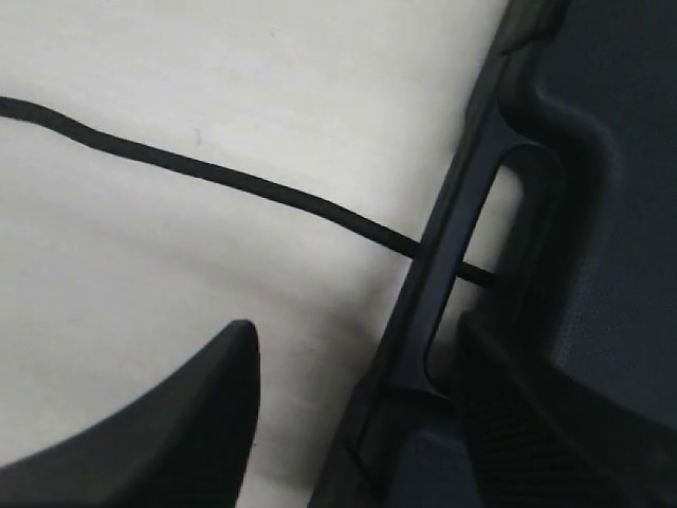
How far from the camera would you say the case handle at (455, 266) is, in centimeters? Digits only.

18.2

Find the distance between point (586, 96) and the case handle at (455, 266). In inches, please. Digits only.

2.7

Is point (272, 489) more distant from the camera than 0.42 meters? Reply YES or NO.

NO

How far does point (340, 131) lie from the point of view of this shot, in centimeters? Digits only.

22.0

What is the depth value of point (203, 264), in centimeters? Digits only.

21.1

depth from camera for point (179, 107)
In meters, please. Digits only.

0.211

